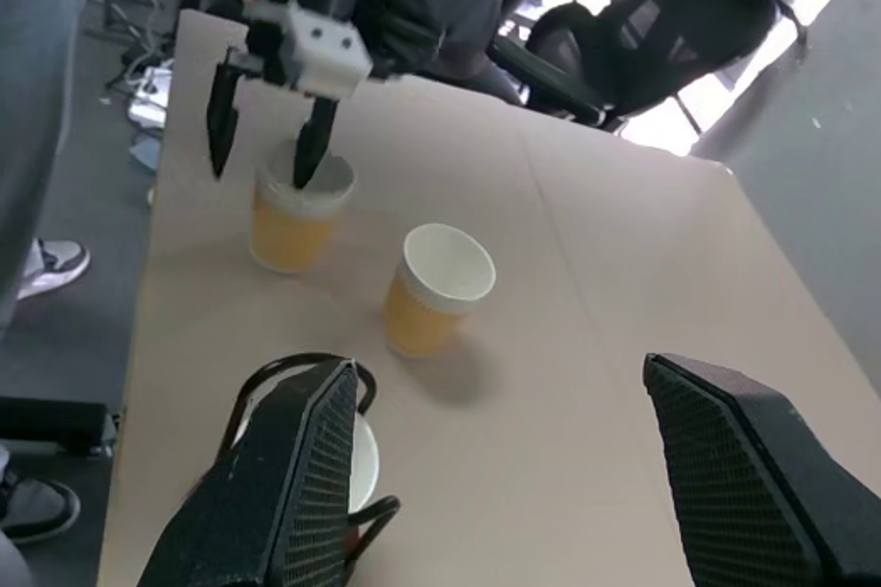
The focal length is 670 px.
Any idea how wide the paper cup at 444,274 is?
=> 0.060 meters.
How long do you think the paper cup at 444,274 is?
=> 0.100 meters.
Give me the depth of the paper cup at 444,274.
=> 0.510 meters.
